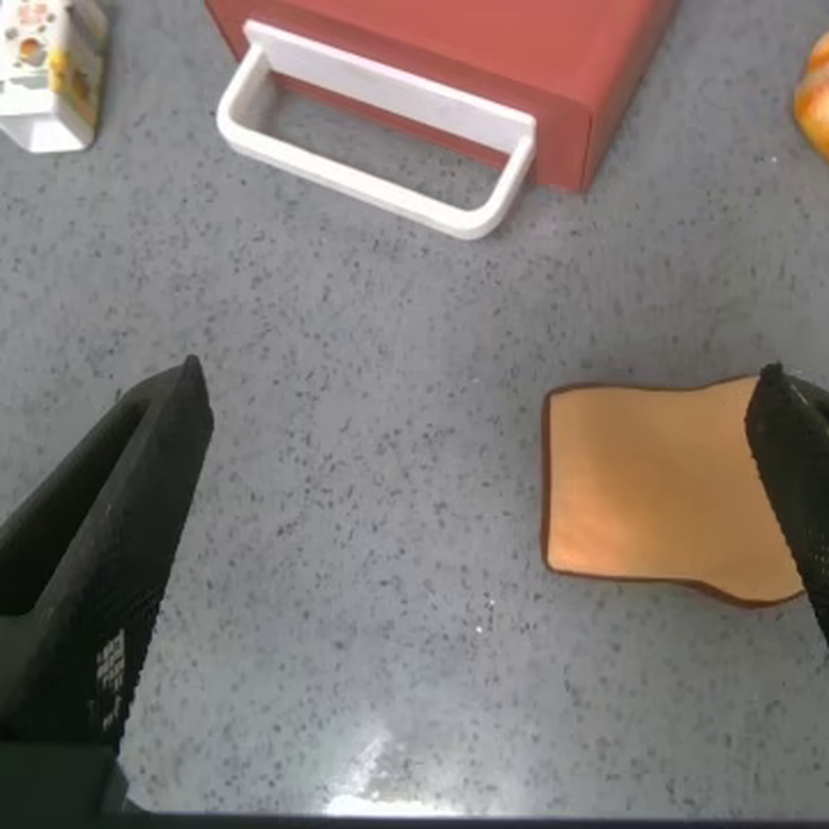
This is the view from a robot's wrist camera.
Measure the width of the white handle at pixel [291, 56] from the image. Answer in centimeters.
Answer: About 5.8 centimeters.
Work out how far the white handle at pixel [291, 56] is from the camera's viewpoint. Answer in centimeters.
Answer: About 35.7 centimeters.
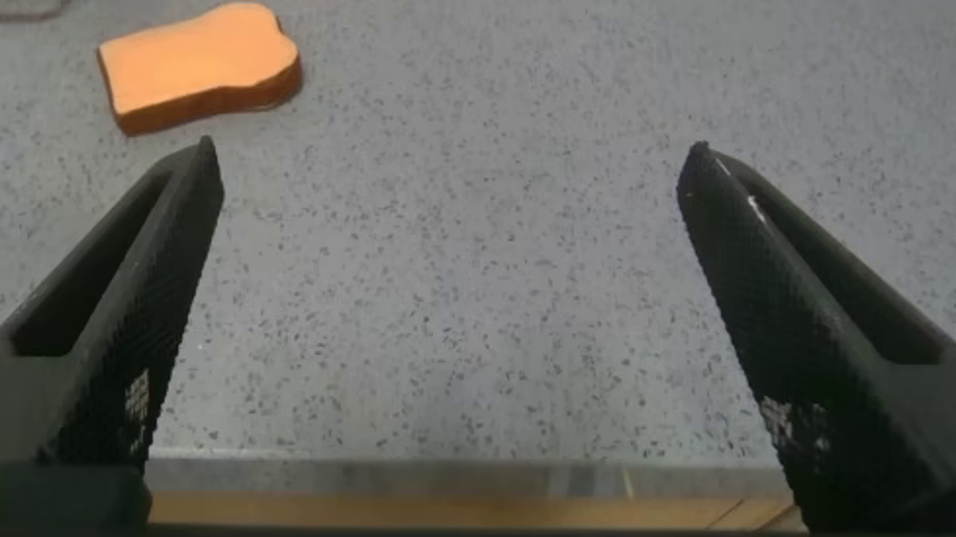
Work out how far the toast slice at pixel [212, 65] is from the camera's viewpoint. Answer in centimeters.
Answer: About 39.1 centimeters.
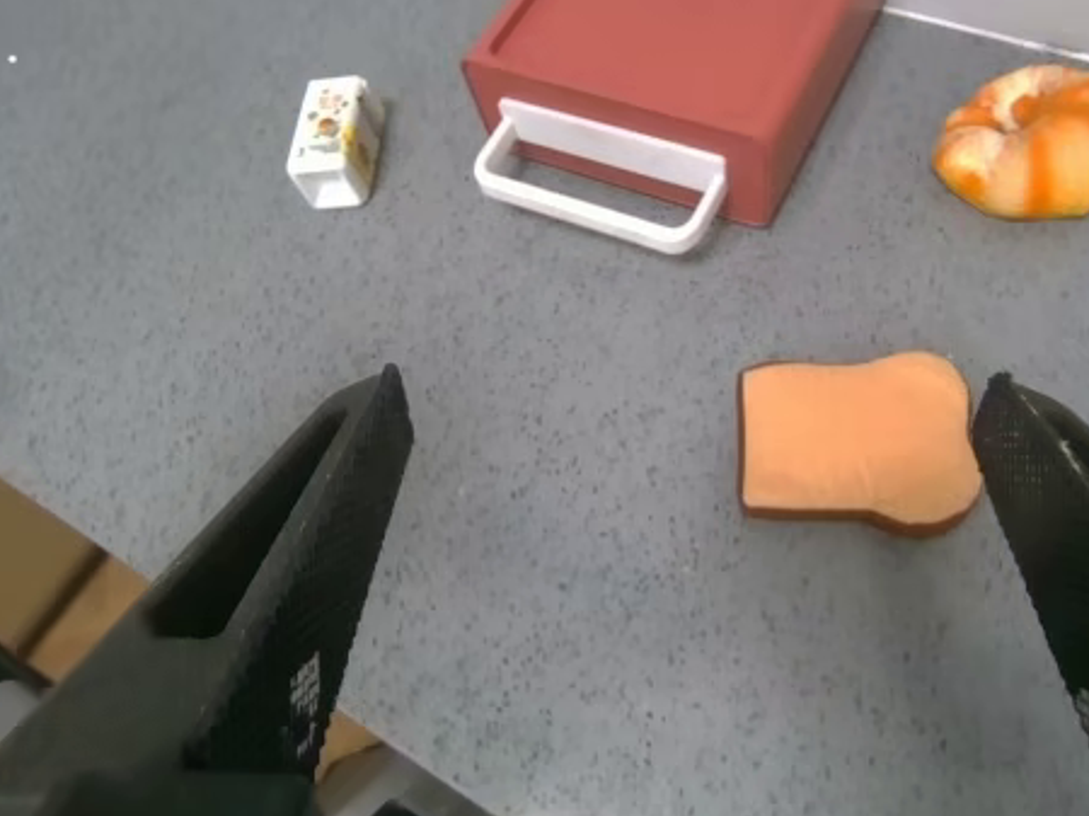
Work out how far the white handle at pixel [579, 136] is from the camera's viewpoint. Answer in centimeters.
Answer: About 47.0 centimeters.
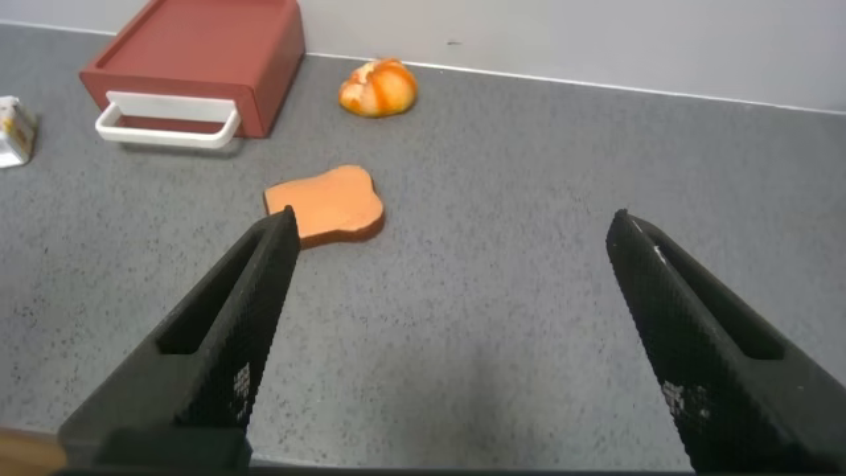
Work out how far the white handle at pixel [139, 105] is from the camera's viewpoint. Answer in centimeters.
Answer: About 49.7 centimeters.
